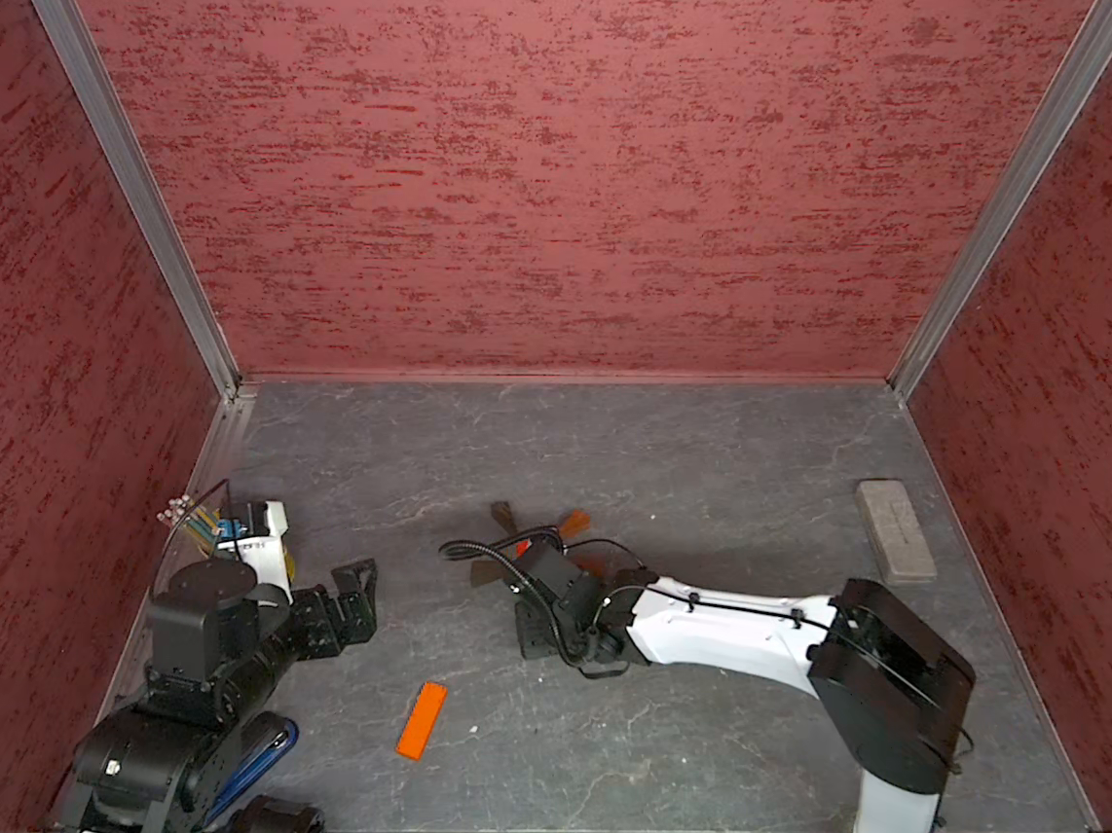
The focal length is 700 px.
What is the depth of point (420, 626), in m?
0.94
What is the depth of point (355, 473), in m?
1.11
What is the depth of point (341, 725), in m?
0.86
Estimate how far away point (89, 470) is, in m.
0.88
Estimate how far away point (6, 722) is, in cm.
75.1
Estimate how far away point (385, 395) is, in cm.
121.3
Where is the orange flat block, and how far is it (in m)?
(428, 704), 0.872 m
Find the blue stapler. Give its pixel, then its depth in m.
(242, 783), 0.807 m
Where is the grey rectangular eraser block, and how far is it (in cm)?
(885, 503), 103.7 cm
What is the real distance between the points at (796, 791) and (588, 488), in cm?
48.5
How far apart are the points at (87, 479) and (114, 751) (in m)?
0.55
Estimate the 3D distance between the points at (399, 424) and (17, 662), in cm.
59.6
